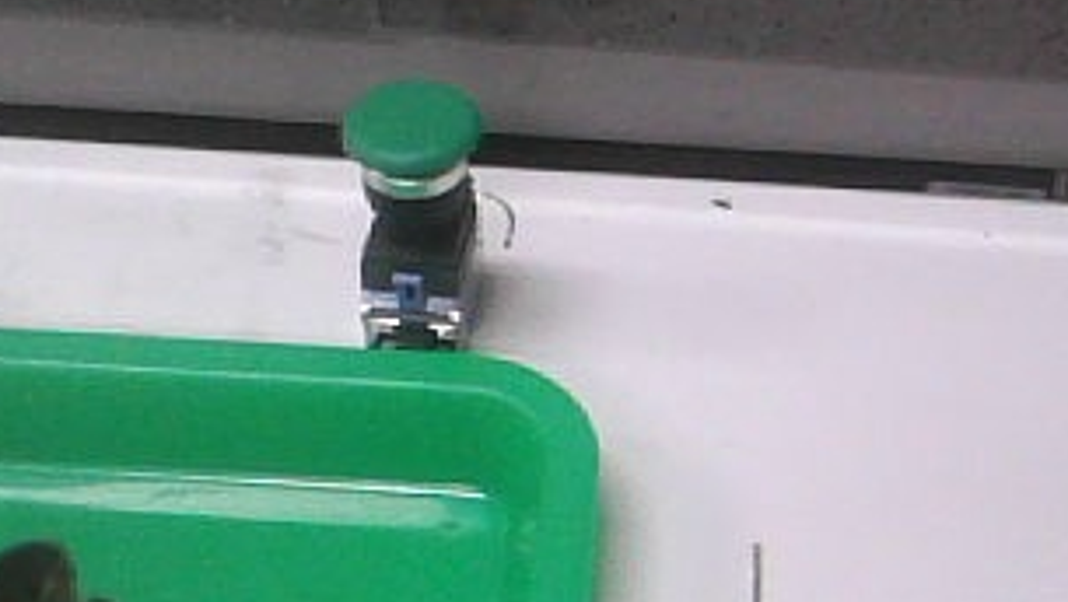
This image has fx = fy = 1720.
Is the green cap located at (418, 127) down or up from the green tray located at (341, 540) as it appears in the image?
up
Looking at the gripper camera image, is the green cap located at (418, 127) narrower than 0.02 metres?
No.
